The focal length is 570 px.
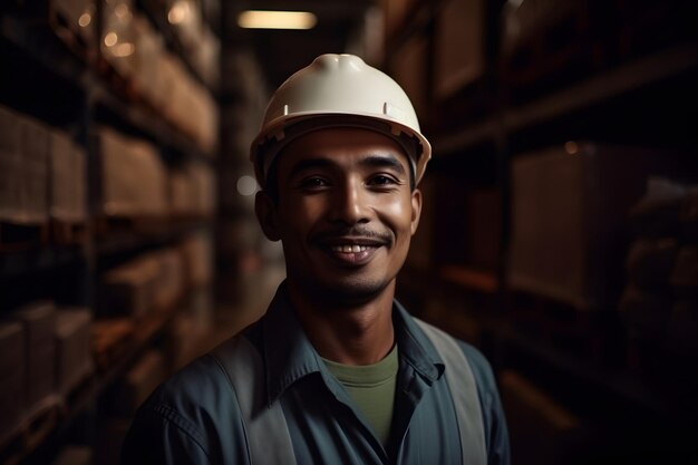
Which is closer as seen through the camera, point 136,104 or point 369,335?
point 369,335

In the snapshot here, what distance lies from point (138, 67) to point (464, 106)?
246 cm

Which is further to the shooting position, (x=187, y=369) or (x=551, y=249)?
(x=551, y=249)

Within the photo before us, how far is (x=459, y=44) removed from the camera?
4.07 m

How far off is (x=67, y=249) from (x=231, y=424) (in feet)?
6.88

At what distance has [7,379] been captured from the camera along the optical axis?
2.35 m

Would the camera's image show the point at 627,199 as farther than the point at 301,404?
Yes

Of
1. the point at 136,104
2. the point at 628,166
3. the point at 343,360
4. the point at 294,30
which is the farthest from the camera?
the point at 294,30

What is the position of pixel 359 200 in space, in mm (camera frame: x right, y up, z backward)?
(28, 85, -1499)

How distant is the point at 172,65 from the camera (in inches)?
215

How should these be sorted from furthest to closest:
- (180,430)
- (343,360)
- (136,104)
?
(136,104)
(343,360)
(180,430)

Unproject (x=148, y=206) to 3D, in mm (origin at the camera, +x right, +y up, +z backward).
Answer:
(-1641, 210, -4703)

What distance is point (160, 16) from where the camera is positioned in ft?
17.0

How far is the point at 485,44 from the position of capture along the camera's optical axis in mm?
3740

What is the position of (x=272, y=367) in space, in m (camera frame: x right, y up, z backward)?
(-0.20, -0.35, -1.48)

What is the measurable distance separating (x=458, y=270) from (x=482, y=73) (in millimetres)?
1566

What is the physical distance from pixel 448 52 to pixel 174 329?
3.94 meters

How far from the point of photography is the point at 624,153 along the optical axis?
2.52m

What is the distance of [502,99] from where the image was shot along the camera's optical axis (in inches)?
138

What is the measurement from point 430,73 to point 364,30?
18.1ft

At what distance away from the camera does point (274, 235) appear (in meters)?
1.69

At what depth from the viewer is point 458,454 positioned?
1568mm

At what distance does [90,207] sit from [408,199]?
2.54m
